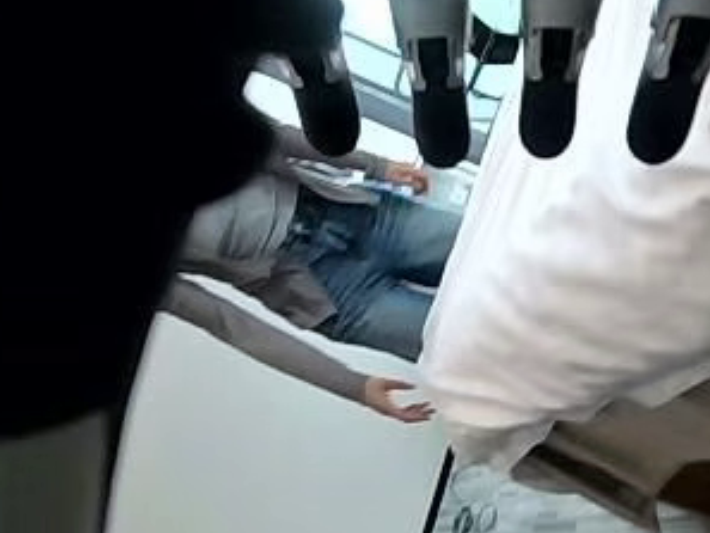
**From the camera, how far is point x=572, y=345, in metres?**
0.53 m.

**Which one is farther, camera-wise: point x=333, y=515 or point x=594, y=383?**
Point x=333, y=515.

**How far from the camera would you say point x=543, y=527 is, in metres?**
1.56 m.

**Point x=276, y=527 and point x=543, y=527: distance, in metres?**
1.03 m.

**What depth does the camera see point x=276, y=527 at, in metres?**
2.33 m.

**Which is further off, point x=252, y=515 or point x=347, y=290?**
Point x=252, y=515.

